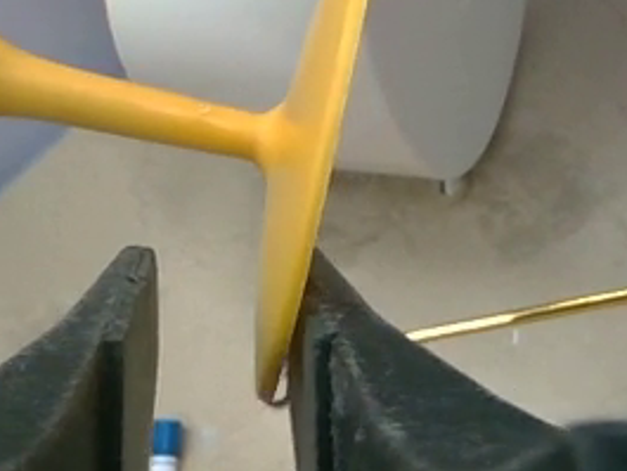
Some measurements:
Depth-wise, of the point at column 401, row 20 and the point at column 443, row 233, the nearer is the point at column 401, row 20.
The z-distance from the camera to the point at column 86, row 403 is 8.5cm.
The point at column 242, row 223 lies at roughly 70.0cm from the camera.
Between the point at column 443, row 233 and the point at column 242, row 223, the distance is 15.8cm.
